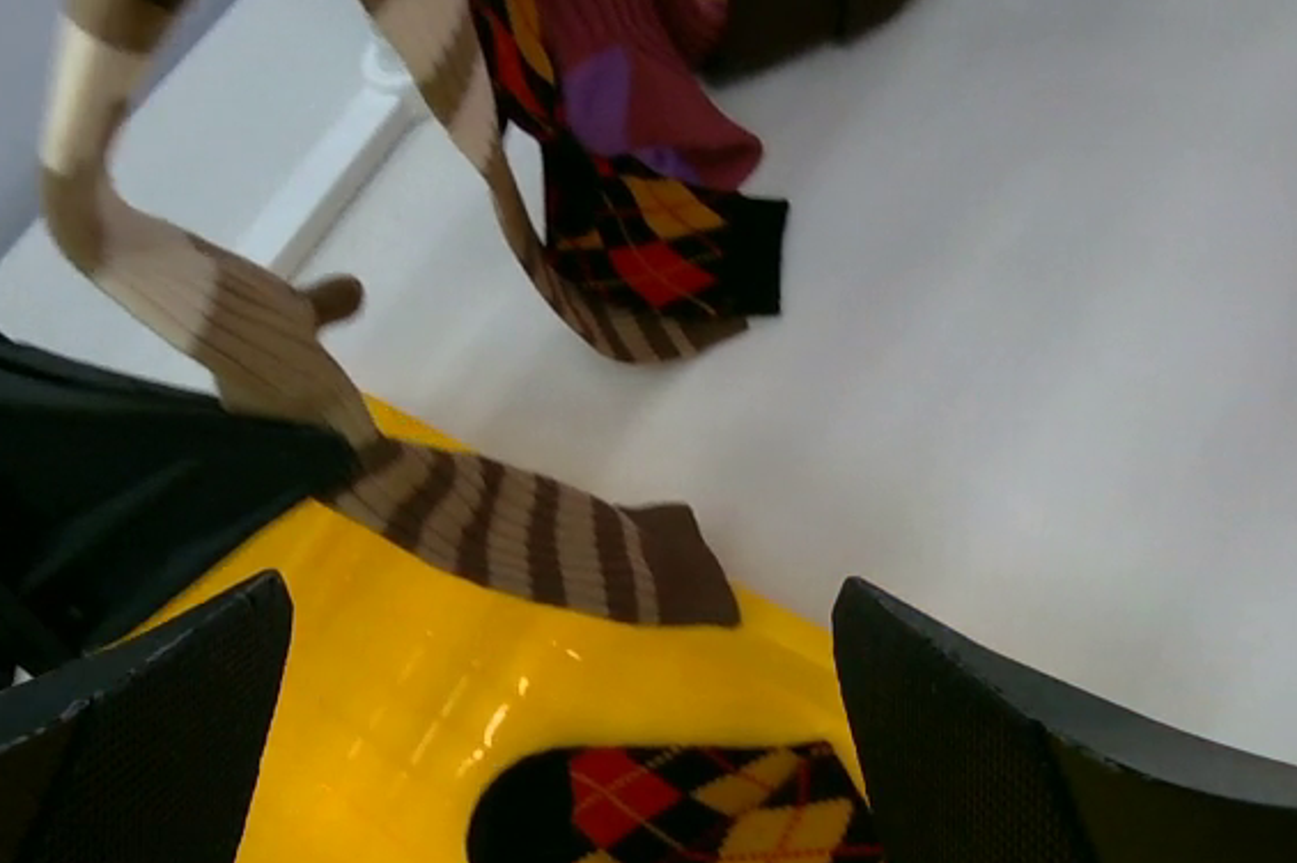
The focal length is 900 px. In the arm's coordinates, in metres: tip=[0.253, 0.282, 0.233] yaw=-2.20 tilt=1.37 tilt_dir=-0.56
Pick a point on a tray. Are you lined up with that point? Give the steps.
Tray: pixel (366, 770)
Spot straight below the gripper: (741, 794)
Offset right in the picture ~ -0.158 m
Offset up in the picture ~ 0.018 m
Picture right, in the arm's axes = (cos(yaw), sin(yaw)) = (cos(-2.20), sin(-2.20)) = (-0.589, -0.808)
Picture up, in the arm's axes = (-sin(yaw), cos(yaw)) = (0.808, -0.589)
Move = offset right * picture right + offset up * picture up = -0.158 * (-0.589, -0.808) + 0.018 * (0.808, -0.589) = (0.108, 0.117) m
Target = tip + move = (0.253, 0.282) + (0.108, 0.117) = (0.361, 0.399) m
Length of the move = sqrt(0.108**2 + 0.117**2) = 0.159 m
Lined up (within 0.02 m)? 0.159 >= 0.02, so no
